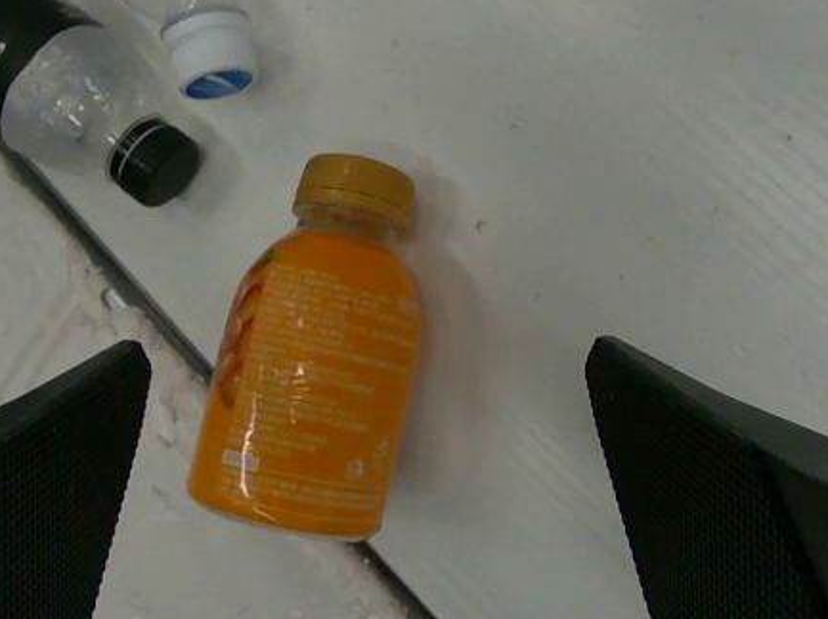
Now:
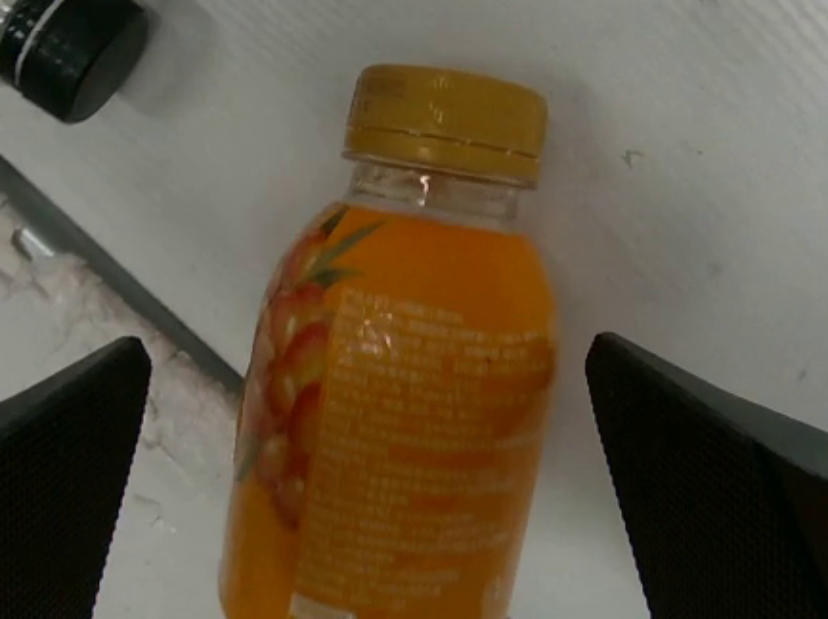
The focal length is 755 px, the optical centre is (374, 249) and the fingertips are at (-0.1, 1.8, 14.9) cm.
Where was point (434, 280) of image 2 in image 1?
[325, 259]
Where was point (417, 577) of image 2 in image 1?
[300, 436]
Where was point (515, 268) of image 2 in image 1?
[379, 263]
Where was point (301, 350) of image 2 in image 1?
[246, 302]
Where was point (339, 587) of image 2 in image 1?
[251, 440]
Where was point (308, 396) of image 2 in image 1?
[247, 325]
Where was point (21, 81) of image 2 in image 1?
[121, 179]
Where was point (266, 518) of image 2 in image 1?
[217, 407]
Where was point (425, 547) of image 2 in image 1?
[306, 416]
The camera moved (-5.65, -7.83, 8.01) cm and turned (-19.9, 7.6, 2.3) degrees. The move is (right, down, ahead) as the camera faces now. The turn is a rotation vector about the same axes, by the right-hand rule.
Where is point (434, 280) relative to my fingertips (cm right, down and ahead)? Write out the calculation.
In image 1: (325, 259)
Lens distortion: small
Without the rotation = (325, 259) rotated by (19.9, -7.6, -2.3) degrees = (211, -11)
Disparity in y = -11 - 280 = -291 px
Pixels from centre = -11 - 249 = -260 px
Depth = (focal length × move down - pixels from centre × move ahead) / disparity = (755 × (-7.83) - (-260) × 8.01) / (-291) = (-5911.65 - (-2082.6)) / (-291) = -3829.05 / (-291) = 13.2 cm
Right of the camera = (x - centre x) × depth / focal length = (434 - 374) × 13.2 / 755 = 1.0 cm
Down from the camera = (y - centre y) × depth / focal length = (280 - 249) × 13.2 / 755 = 0.5 cm
From the fingertips = (right, down, depth) - fingertips = (1.0, 0.5, 13.2) - (-0.1, 1.8, 14.9) = (1.1, -1.3, -1.7) cm
Between the fingers? no
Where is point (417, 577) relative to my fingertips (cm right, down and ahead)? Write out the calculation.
In image 1: (300, 436)
Lens distortion: small
Without the rotation = (300, 436) rotated by (19.9, -7.6, -2.3) degrees = (201, 175)
Disparity in y = 175 - 577 = -402 px
Pixels from centre = 175 - 249 = -74 px
Depth = (focal length × move down - pixels from centre × move ahead) / disparity = (755 × (-7.83) - (-74) × 8.01) / (-402) = (-5911.65 - (-592.74)) / (-402) = -5318.91 / (-402) = 13.2 cm
Right of the camera = (x - centre x) × depth / focal length = (417 - 374) × 13.2 / 755 = 0.8 cm
Down from the camera = (y - centre y) × depth / focal length = (577 - 249) × 13.2 / 755 = 5.7 cm
From the fingertips = (right, down, depth) - fingertips = (0.8, 5.7, 13.2) - (-0.1, 1.8, 14.9) = (0.9, 3.9, -1.7) cm
Between the fingers? maybe
